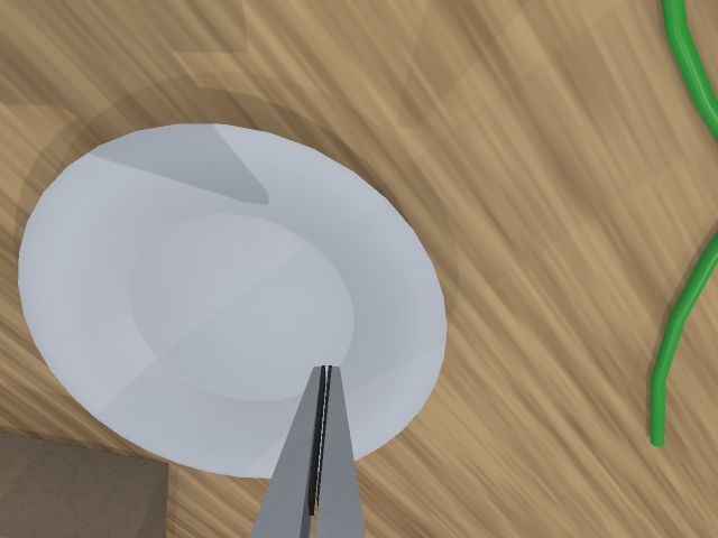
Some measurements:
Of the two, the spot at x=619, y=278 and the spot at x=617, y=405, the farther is the spot at x=617, y=405.
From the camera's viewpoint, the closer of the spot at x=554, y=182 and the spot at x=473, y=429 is the spot at x=554, y=182.
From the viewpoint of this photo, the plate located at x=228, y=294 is 20 cm away.
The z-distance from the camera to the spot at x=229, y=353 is 21 cm.
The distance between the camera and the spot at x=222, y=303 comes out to 20 cm.
